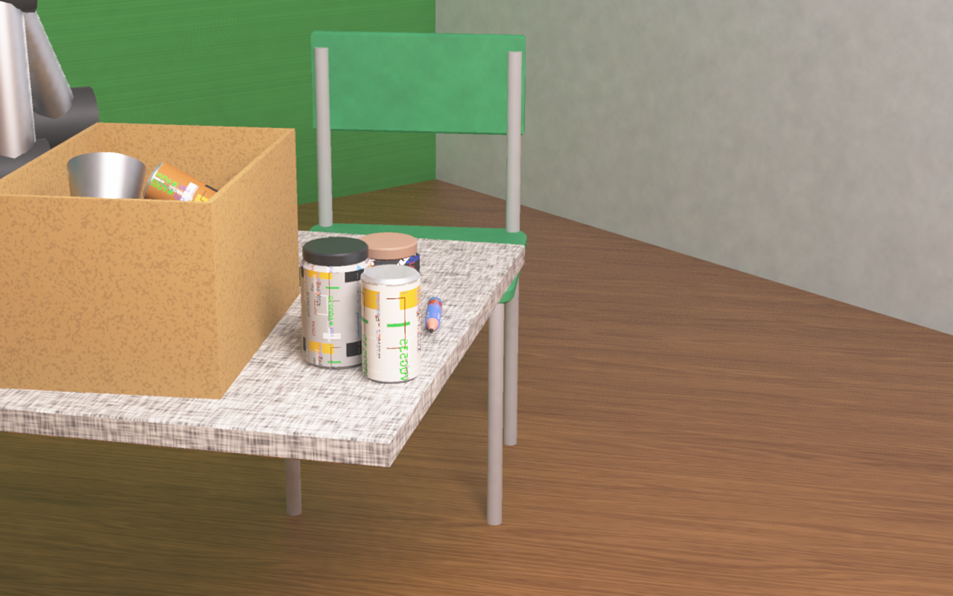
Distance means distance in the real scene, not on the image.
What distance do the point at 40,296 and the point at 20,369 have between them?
0.091 m

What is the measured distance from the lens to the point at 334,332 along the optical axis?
1838 mm

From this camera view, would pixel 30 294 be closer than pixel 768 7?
Yes

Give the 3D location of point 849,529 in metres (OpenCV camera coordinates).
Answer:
(0.693, 0.429, 3.018)

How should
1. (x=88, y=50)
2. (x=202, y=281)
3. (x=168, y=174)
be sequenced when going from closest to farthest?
(x=202, y=281)
(x=168, y=174)
(x=88, y=50)

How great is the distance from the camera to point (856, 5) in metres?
4.102

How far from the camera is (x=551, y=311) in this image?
166.54 inches

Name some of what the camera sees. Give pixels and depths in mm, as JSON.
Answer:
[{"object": "jar", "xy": [333, 301], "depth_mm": 1827}, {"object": "can", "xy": [391, 323], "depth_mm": 1790}]

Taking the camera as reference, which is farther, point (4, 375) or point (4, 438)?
point (4, 438)

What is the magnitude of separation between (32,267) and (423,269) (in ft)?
2.079

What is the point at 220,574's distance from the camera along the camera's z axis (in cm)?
283.6

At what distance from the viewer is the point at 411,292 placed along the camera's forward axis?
1.789 metres

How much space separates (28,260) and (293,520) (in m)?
1.381

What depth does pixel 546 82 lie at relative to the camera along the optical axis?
5069 mm

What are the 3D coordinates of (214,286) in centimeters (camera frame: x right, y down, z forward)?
(-27.9, -1.2, 172.9)

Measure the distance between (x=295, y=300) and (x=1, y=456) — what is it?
1.460 metres

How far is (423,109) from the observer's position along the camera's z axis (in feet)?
10.499

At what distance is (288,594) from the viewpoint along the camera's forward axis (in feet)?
9.079
